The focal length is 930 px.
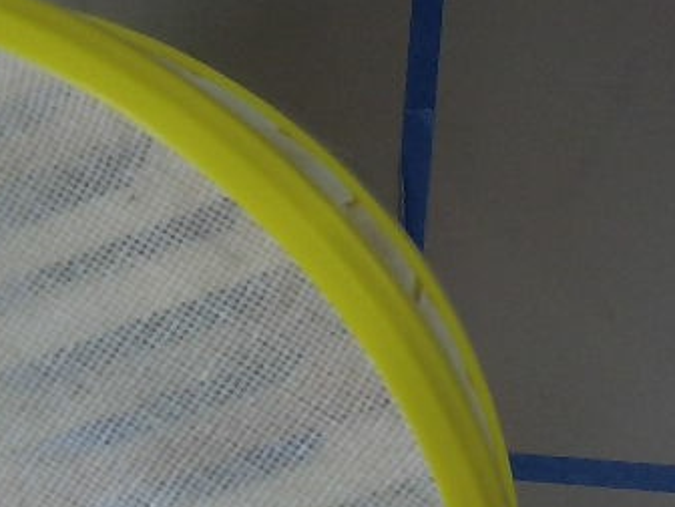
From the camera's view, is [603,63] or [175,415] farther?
[603,63]

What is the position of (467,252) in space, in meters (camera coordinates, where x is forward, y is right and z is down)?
(0.304, 0.043, 0.000)

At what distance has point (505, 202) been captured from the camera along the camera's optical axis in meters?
0.300

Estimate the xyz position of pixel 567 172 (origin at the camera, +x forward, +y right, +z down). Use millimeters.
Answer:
(297, 75, -27)

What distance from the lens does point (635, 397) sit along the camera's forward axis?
30.6 cm

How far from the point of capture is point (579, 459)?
0.312 metres

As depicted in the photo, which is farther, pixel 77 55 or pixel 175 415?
pixel 175 415

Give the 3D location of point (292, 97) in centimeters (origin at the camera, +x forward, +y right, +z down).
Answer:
(30.2, -1.4, -5.0)

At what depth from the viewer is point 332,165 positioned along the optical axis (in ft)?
0.469

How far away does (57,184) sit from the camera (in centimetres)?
15.8

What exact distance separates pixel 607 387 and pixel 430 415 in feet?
0.667

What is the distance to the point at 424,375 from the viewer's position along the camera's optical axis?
0.120 metres

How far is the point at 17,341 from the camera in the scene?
0.165m

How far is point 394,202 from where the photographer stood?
0.303m

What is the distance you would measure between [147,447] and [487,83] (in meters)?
0.177

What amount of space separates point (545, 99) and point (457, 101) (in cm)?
2.8

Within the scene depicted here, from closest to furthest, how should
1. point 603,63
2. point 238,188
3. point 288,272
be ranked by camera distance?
point 238,188
point 288,272
point 603,63

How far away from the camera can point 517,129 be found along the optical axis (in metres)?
0.297

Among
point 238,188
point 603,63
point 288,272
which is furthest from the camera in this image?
point 603,63

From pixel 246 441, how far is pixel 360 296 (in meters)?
0.051

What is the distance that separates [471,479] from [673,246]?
0.202m

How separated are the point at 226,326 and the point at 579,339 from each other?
0.587 feet

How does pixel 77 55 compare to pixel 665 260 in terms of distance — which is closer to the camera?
pixel 77 55
